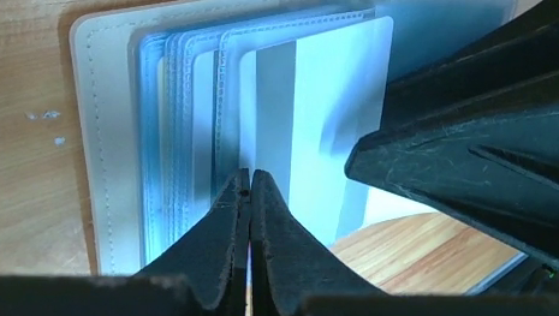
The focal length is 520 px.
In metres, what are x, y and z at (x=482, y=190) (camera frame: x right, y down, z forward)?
(0.061, 0.009, 0.160)

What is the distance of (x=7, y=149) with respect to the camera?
116mm

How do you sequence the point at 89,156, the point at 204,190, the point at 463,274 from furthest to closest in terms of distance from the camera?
the point at 463,274 → the point at 204,190 → the point at 89,156

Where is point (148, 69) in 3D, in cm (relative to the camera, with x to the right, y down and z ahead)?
(-3.3, -2.2, 12.6)

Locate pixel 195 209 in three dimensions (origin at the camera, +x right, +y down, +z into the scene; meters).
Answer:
(-0.025, 0.015, 0.152)

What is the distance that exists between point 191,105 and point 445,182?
0.260 feet

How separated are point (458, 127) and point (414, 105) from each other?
31 millimetres

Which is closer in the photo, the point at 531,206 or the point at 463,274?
the point at 531,206

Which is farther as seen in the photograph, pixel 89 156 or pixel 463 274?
pixel 463 274

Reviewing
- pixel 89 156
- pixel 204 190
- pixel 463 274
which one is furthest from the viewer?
pixel 463 274

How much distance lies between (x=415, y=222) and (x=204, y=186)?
0.505 ft

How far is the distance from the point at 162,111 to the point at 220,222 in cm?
4.4

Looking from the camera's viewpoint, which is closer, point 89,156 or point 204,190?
point 89,156

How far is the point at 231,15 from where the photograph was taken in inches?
5.40

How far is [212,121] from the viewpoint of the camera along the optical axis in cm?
14.0

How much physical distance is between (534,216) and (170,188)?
111mm

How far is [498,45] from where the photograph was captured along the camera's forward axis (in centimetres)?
16.1

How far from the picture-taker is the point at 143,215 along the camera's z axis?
0.146 metres

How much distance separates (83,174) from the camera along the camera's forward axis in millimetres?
133

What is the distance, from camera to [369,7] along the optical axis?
0.160 meters

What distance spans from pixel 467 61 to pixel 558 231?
60mm

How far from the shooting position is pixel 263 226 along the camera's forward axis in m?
0.102

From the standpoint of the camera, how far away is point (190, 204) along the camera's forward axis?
0.150 meters
